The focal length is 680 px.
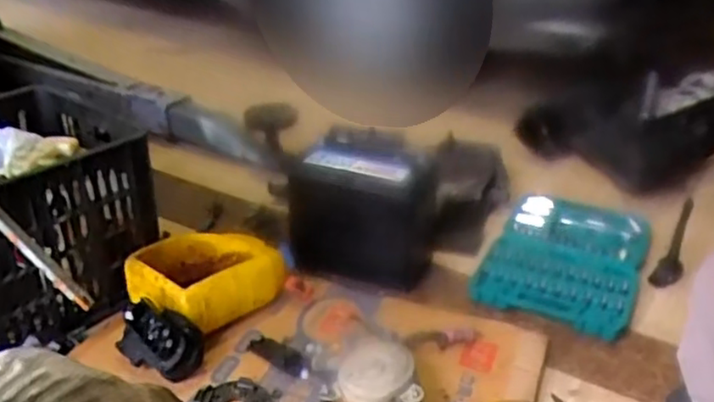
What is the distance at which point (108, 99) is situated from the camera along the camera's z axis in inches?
64.62

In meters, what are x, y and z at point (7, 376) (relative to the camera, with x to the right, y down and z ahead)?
(-0.102, 0.051, 0.198)

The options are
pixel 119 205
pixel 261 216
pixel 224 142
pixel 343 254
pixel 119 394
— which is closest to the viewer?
pixel 119 394

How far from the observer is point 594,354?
1047 millimetres

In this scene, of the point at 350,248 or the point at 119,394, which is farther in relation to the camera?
the point at 350,248

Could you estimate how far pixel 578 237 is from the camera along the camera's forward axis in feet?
4.424

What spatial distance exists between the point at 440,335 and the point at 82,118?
0.692m

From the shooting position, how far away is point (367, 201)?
108.5 cm

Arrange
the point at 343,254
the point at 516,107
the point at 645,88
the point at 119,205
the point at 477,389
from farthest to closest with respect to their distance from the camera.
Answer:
the point at 645,88 → the point at 516,107 → the point at 343,254 → the point at 119,205 → the point at 477,389

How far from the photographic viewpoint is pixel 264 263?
1077 millimetres

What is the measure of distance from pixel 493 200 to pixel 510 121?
0.566 metres

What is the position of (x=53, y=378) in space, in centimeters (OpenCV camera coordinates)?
(-9.2, 5.4, 20.4)

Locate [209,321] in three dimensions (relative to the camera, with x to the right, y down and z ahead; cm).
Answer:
(-21.4, 17.4, 98.0)

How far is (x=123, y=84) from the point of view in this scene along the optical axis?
163.1 cm

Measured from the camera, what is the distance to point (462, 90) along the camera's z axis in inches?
76.57

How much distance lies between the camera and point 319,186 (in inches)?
42.24

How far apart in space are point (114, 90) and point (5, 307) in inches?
32.29

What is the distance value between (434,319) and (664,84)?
1849mm

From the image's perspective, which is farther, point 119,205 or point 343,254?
point 343,254

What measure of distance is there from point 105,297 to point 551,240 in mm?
811

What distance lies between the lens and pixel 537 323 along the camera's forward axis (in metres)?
1.084

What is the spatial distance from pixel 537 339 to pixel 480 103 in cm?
91.6

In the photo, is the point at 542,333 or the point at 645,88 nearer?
the point at 542,333
